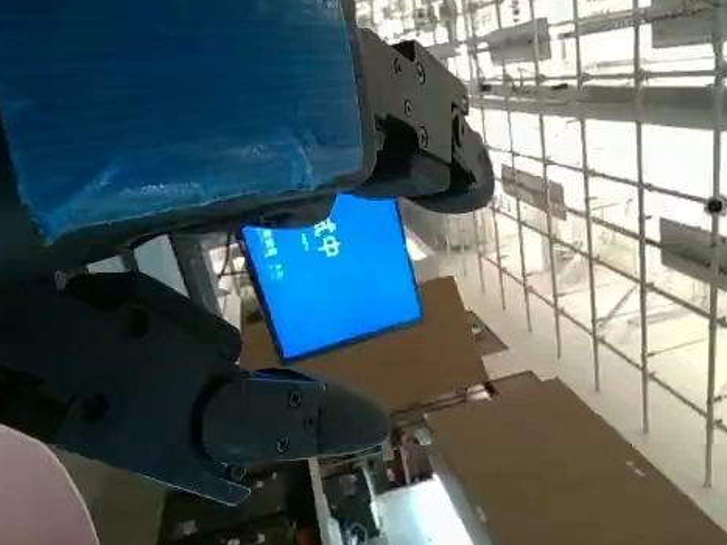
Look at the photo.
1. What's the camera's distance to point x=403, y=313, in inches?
~53.1 inches
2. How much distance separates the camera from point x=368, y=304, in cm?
~133.1 centimetres
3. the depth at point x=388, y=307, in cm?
~134.0 centimetres
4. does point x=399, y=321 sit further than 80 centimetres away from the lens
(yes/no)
yes
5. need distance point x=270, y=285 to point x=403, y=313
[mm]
~298 millimetres
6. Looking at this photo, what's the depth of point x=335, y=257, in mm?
~1302 millimetres
